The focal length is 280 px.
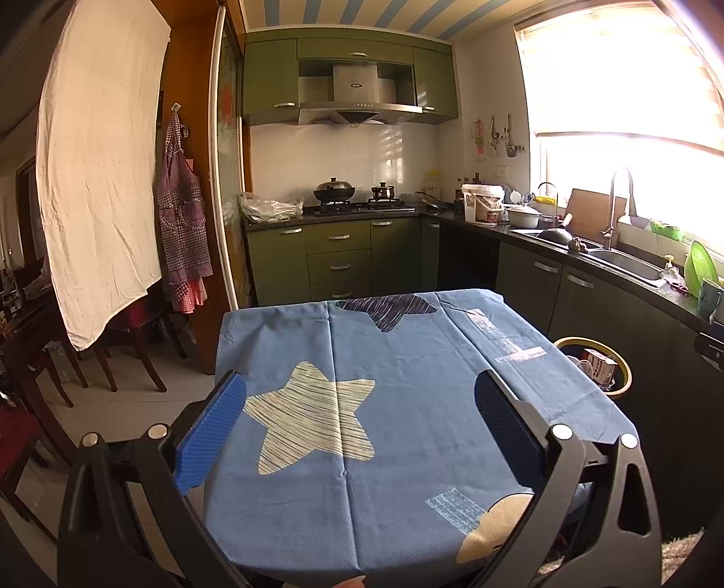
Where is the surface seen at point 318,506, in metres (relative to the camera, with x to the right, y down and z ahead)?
(-0.043, 0.220, 0.228)

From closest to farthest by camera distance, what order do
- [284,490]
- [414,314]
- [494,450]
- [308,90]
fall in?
[284,490] < [494,450] < [414,314] < [308,90]

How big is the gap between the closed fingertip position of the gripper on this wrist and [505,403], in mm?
71

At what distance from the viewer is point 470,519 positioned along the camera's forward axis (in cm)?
19.7

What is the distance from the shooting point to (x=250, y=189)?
2059mm

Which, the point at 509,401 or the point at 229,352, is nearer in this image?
the point at 509,401

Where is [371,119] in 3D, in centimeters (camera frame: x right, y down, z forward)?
(10.4, -149.3, 201.6)

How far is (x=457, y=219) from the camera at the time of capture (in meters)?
1.581

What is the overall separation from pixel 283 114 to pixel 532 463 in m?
2.297

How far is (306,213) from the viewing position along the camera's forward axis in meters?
2.048

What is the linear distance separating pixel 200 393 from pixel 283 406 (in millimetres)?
1308

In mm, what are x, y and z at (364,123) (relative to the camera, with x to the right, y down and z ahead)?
(41, -1526, 2120)

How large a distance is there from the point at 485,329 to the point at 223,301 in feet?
4.091

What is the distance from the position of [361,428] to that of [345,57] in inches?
92.44

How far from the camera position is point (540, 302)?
99.6 centimetres

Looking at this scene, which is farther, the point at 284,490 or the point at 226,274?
the point at 226,274

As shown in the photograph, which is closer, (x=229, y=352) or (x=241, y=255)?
(x=229, y=352)

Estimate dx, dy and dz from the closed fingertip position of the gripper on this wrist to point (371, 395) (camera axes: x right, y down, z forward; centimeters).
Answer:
(1.8, 11.2, 26.4)

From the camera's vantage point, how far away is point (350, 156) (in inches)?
87.13

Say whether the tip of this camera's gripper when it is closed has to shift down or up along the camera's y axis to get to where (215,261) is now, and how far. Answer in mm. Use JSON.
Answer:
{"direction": "up", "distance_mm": 208}

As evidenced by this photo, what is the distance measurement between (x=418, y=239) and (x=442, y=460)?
1.930 m

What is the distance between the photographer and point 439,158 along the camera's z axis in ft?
7.722

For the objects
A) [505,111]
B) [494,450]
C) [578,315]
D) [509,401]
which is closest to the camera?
[509,401]

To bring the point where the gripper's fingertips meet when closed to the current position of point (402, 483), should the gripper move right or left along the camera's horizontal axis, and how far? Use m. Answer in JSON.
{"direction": "right", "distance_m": 0.047}

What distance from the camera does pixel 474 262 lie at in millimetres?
1441

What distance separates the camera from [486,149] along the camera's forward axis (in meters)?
1.809

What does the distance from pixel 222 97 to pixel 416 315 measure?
1.573 m
